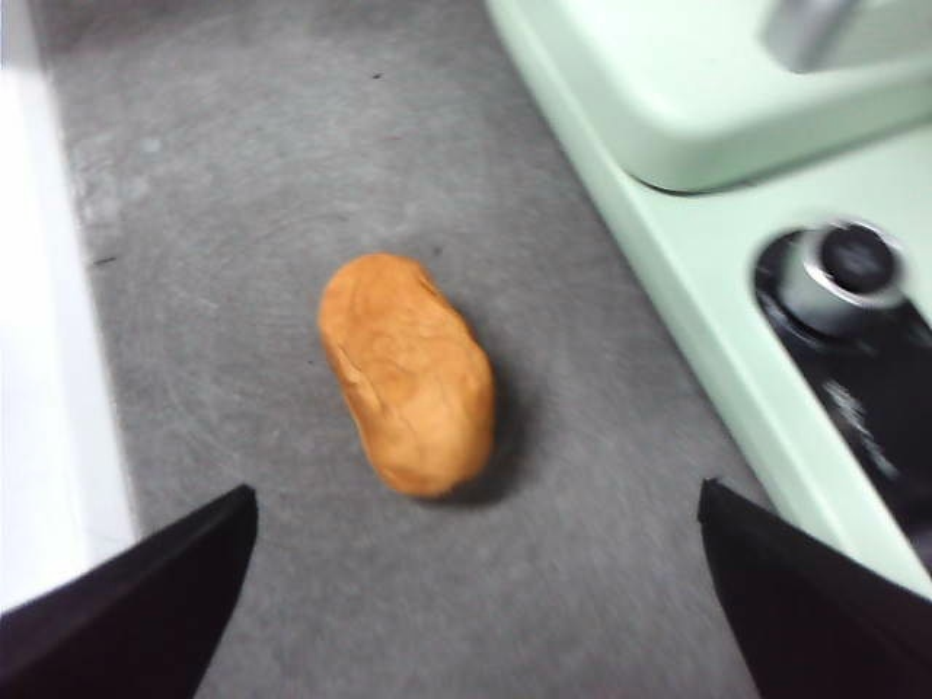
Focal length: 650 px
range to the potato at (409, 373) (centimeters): 22
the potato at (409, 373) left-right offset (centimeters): 2 to the left
